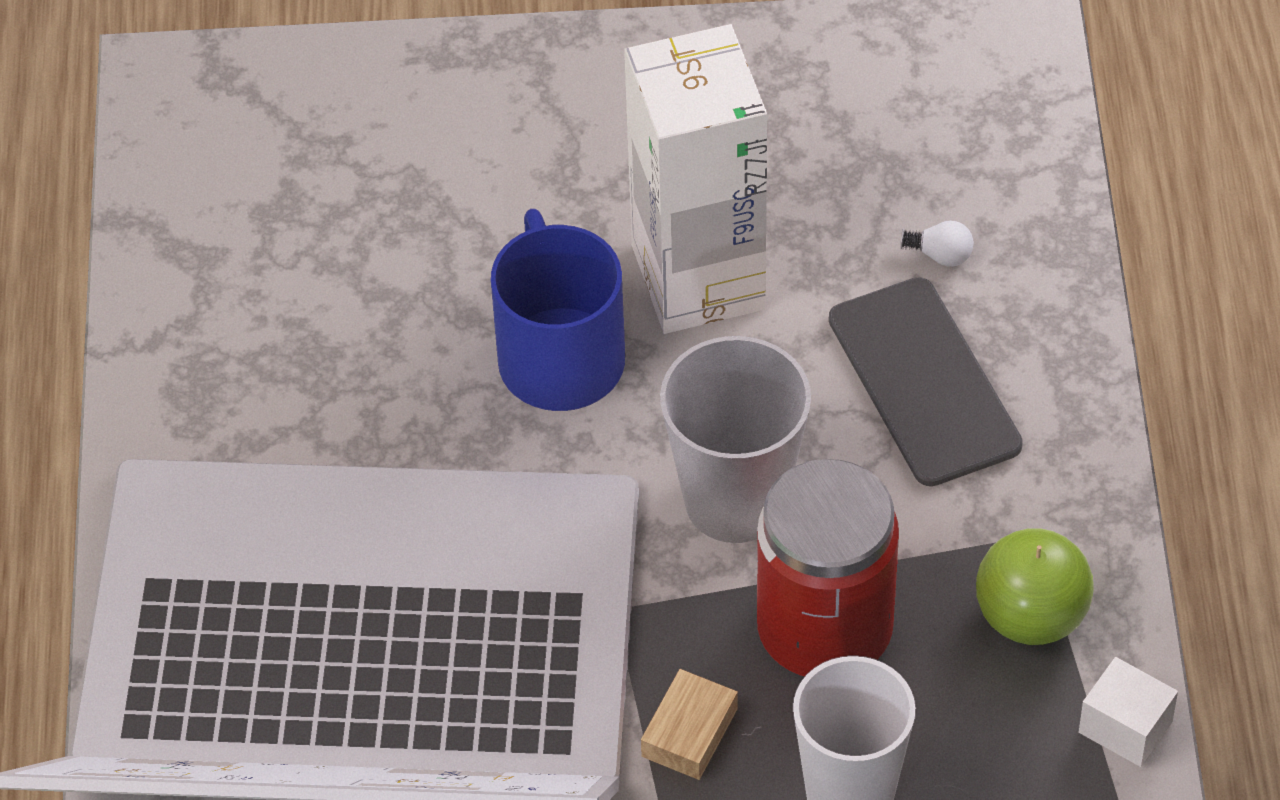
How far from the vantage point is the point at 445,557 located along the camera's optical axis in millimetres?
2275

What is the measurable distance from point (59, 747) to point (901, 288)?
1.090 m

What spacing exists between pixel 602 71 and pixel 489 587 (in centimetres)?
42.1

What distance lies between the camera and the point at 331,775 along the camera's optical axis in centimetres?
208.7

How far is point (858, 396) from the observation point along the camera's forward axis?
2353 mm

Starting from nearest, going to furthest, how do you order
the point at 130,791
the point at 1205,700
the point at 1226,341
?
the point at 130,791 → the point at 1205,700 → the point at 1226,341

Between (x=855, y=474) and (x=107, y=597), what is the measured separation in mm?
459

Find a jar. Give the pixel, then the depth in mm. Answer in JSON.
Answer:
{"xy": [826, 565], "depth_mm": 2134}

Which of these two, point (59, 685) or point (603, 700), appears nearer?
point (603, 700)

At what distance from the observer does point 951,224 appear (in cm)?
239.5

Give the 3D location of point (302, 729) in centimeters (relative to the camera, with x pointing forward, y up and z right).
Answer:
(220.6, -19.2, -19.7)

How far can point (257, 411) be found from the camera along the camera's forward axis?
2.356 metres

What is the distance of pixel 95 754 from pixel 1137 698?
1.984ft

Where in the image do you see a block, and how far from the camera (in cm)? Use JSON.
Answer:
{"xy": [689, 724], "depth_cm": 219.4}

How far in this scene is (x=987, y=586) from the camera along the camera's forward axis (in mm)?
2212

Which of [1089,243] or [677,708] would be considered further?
[1089,243]

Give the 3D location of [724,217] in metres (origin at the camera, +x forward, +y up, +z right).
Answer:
(2.306, 0.111, 0.052)

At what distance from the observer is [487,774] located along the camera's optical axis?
2.149m

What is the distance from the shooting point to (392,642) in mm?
2239
